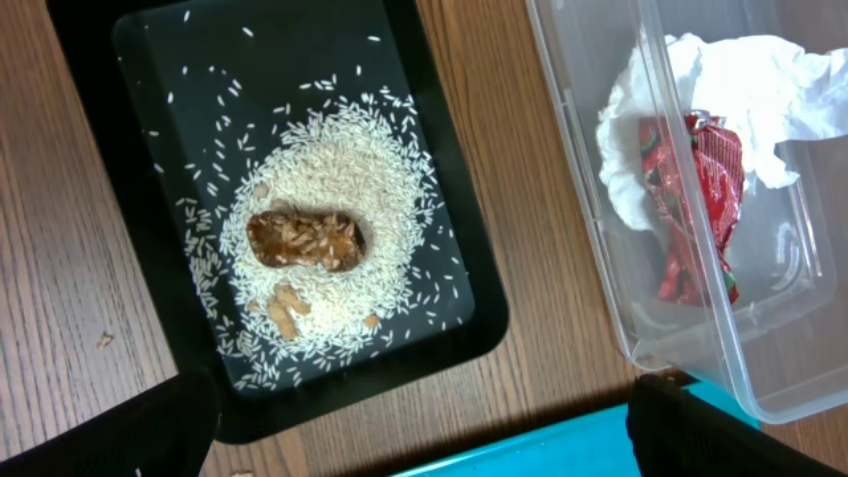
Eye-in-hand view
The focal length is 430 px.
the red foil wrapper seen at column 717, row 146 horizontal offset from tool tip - right: 18 cm
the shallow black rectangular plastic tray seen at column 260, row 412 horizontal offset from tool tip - left: 10 cm
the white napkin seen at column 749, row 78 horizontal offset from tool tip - right: 23 cm
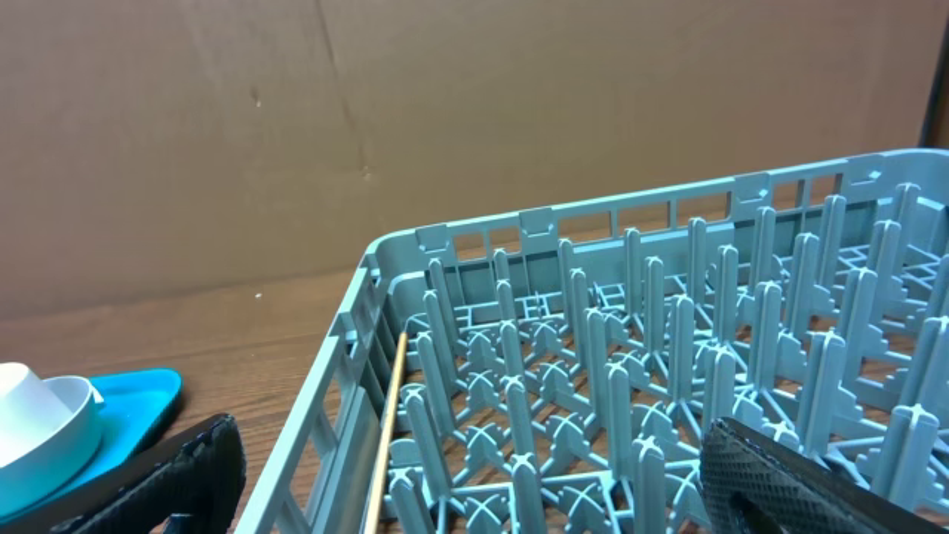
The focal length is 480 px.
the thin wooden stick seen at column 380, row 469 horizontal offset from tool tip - left: 6 cm
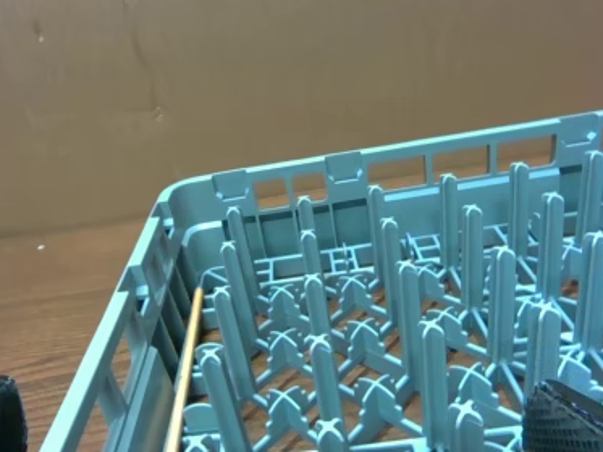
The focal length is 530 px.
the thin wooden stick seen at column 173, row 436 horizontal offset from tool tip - left: 6 cm
